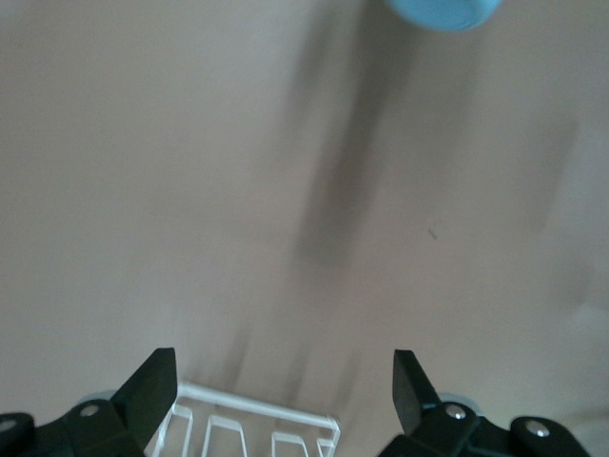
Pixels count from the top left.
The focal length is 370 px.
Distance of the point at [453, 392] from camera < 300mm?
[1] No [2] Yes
[1]
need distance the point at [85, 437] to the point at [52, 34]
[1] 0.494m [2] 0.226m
[1]
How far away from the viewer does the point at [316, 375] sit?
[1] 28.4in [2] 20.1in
[2]
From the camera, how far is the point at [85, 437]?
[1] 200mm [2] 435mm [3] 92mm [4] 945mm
[3]
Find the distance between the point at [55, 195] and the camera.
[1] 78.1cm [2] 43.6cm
[2]
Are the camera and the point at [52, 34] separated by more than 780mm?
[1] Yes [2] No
[2]
